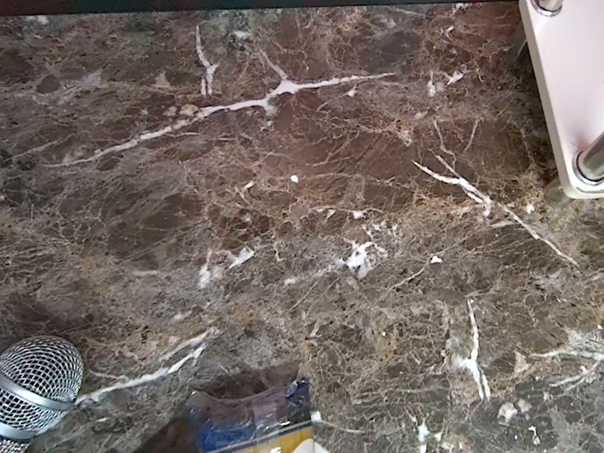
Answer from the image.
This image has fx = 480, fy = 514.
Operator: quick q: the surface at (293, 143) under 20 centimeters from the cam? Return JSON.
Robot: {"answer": false}
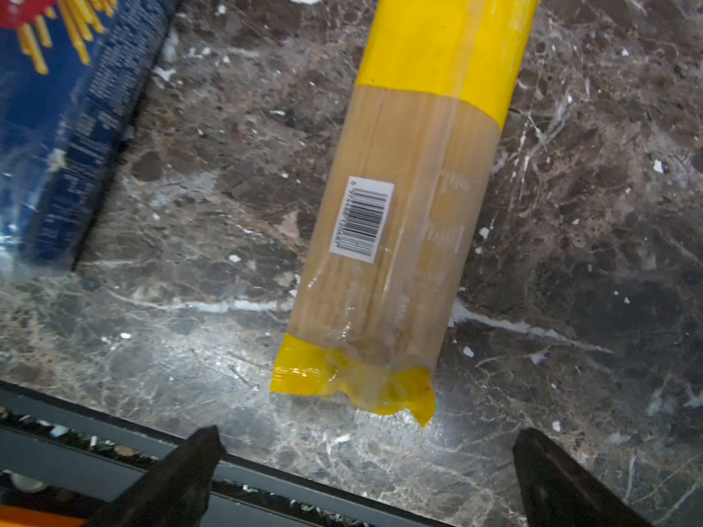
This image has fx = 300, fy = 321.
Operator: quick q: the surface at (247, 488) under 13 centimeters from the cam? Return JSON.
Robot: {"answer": false}
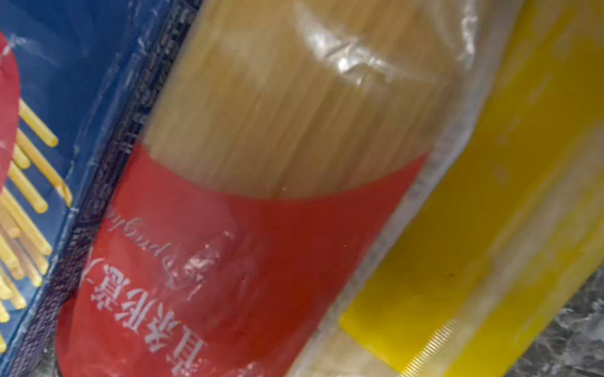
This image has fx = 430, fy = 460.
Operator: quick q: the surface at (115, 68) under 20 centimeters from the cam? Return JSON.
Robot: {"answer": true}
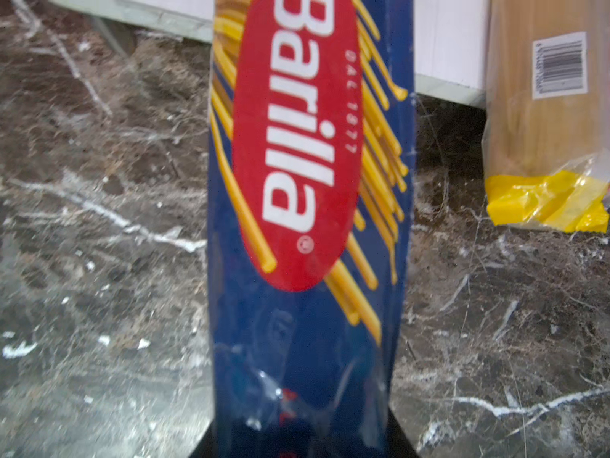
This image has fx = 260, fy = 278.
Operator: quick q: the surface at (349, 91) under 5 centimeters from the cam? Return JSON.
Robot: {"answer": false}
